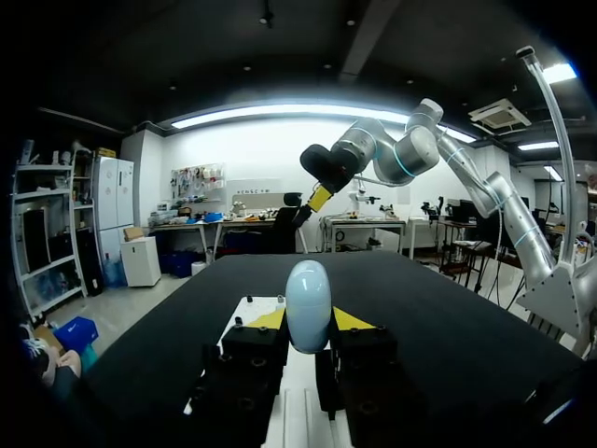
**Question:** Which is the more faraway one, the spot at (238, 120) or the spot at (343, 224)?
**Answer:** spot at (238, 120)

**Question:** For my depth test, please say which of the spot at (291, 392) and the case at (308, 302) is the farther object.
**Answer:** spot at (291, 392)

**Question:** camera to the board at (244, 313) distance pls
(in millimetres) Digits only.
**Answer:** 306

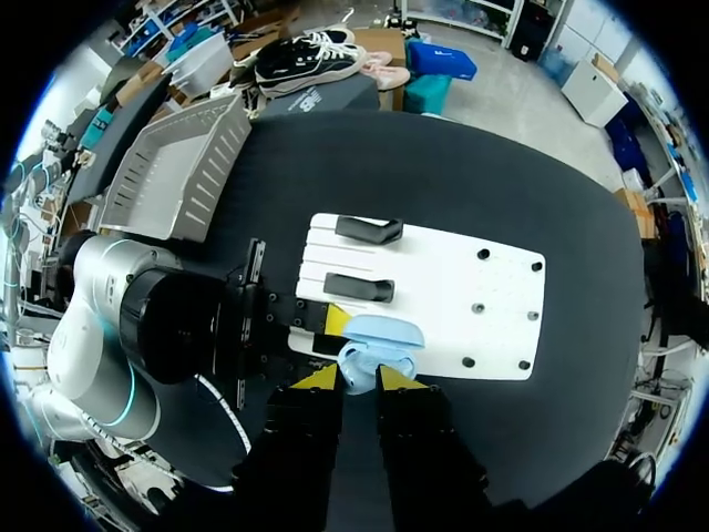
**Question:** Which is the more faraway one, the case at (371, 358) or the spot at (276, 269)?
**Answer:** spot at (276, 269)

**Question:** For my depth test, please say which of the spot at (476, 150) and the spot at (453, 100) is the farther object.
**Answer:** spot at (453, 100)

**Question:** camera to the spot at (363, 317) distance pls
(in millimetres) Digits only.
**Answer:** 130

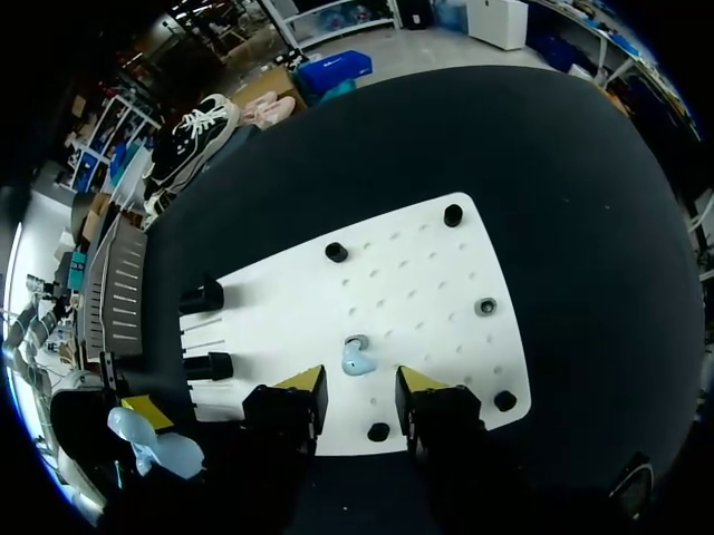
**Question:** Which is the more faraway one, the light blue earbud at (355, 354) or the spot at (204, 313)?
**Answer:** spot at (204, 313)

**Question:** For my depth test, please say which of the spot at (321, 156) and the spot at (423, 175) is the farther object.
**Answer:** spot at (321, 156)

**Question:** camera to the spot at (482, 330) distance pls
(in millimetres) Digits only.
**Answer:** 126

